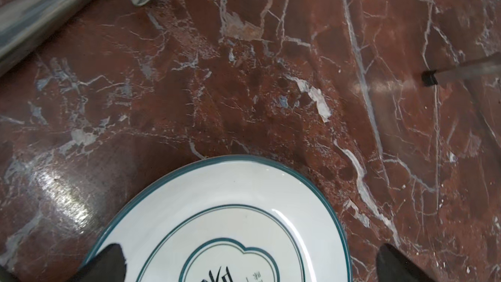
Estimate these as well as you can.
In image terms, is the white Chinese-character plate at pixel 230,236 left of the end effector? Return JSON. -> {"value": true}
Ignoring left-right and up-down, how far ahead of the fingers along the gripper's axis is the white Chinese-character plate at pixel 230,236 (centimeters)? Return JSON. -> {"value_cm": 7.0}
